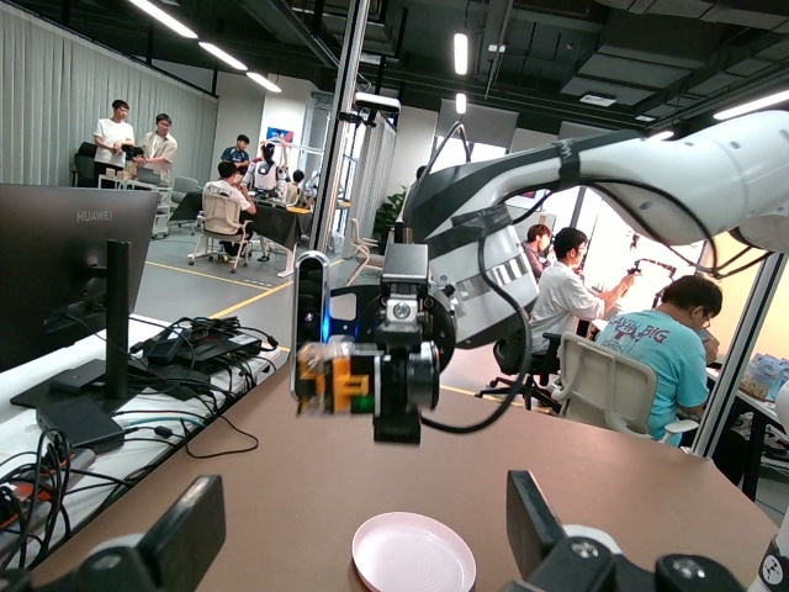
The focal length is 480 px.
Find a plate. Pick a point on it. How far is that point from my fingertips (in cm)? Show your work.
Where the fingertips would meet: pixel (368, 482), depth ≈ 16.4 cm
Plate: pixel (409, 551), depth ≈ 73.6 cm
Ahead = object depth - fingertip depth = 73.6 - 16.4 = 57.2 cm
Right of the fingertips ≈ 2.8 cm
Down from the fingertips ≈ 32.6 cm
Total distance = √(ahead² + right² + down²) = √(57.2² + 2.8² + 32.6²) = 65.9 cm
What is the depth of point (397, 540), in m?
0.754
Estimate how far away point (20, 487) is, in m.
0.658
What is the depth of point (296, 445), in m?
0.991
